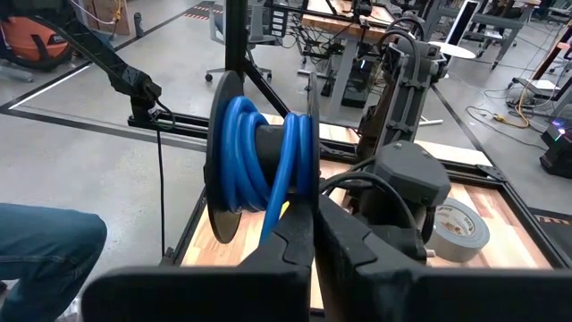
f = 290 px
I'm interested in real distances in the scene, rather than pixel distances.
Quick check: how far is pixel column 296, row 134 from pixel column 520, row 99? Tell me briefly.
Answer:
~4.32m
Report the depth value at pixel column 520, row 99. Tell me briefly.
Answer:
Close to 3.36m.
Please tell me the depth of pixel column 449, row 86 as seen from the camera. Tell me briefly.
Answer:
Roughly 3.60m.
